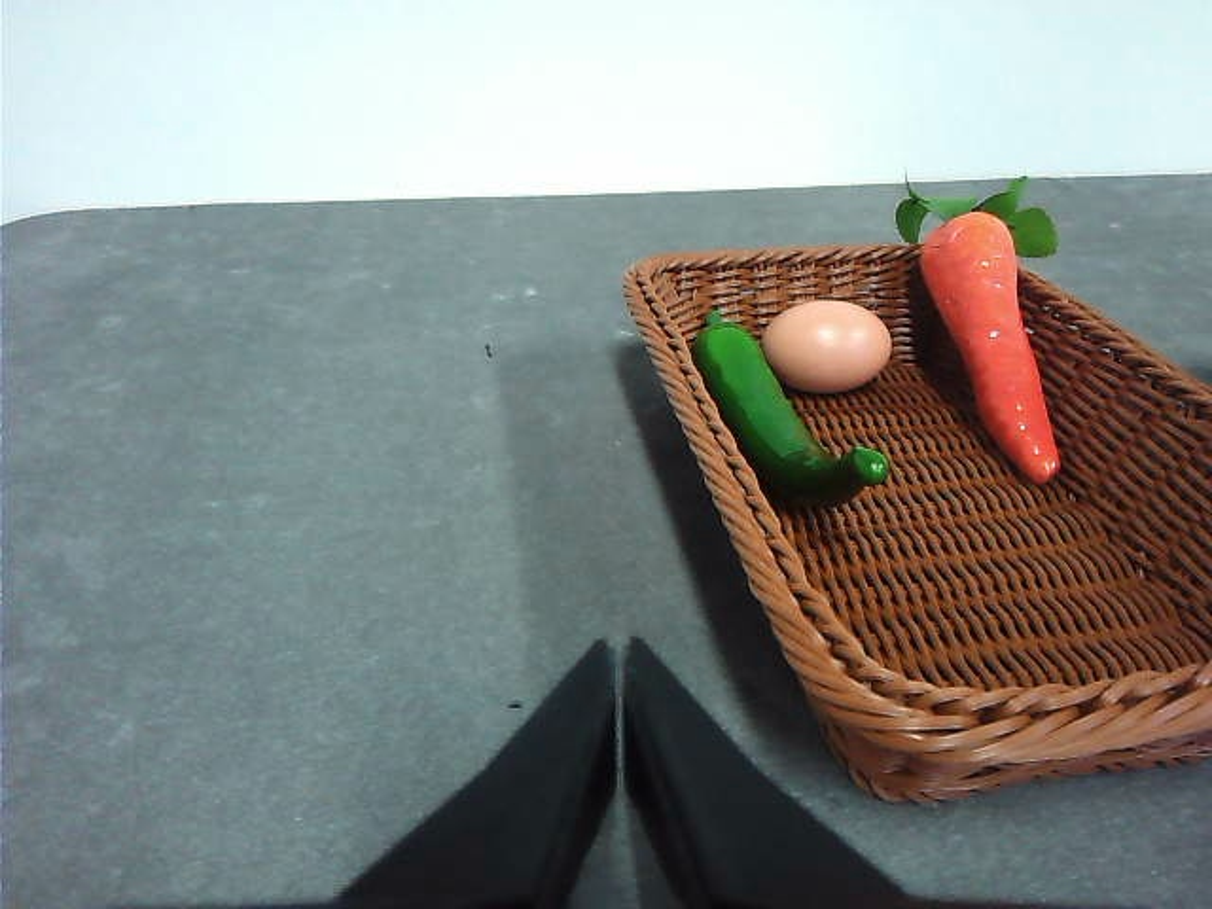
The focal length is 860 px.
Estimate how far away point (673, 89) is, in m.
0.68
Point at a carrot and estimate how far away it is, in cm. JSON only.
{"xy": [970, 264], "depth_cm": 39.0}
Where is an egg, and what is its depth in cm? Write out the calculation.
Location: (822, 345)
Endpoints: (762, 346), (891, 346)
Size in pixels = 891 - 762 = 129 px
Actual size ≈ 5.9 cm
Distance = focal length * actual size / size in pixels = 860 * 5.9 / 129 = 39.3 cm
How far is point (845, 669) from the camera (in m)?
0.20
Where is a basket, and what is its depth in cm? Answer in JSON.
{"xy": [987, 629], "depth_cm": 28.2}
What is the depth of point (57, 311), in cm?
50.3
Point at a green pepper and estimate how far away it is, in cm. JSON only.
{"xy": [788, 459], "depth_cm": 31.7}
